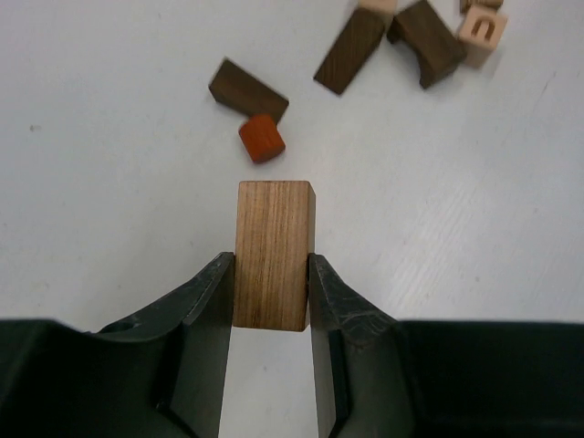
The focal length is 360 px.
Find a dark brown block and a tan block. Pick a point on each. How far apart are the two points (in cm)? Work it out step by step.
Dark brown block: pixel (359, 38), depth ≈ 29.0 cm
Tan block: pixel (484, 26), depth ≈ 27.4 cm
Offset across the image ≈ 9.3 cm
Depth offset = 29.0 - 27.4 = 1.6 cm
Straight-line distance = sqrt(offset across the image^2 + depth offset^2) = sqrt(9.3^2 + 1.6^2) = 9.4 cm
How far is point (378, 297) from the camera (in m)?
0.284
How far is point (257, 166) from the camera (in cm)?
30.3
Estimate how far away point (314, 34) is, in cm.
31.4
